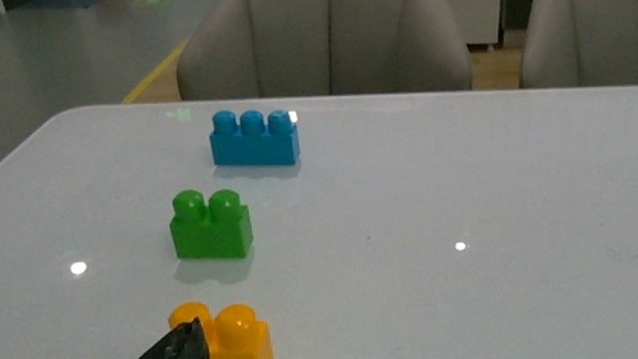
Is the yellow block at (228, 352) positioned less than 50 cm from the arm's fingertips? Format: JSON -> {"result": true}
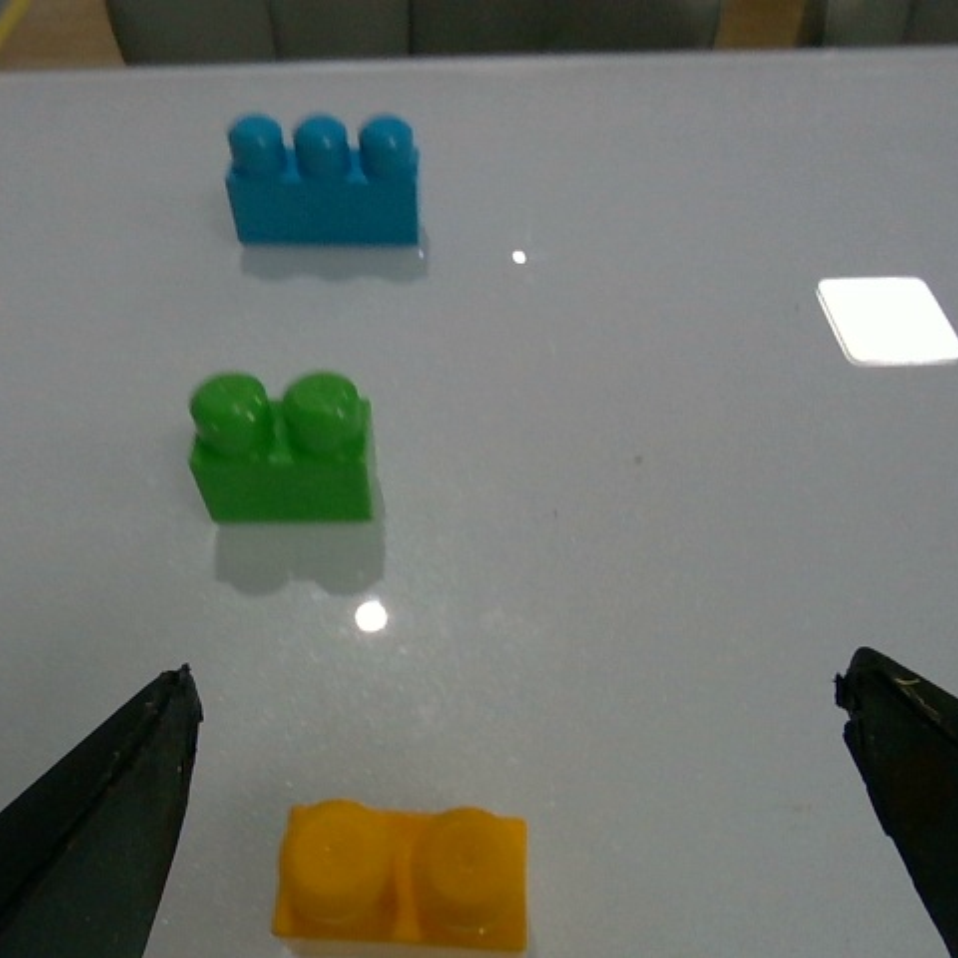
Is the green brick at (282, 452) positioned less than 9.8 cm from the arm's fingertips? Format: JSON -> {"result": false}
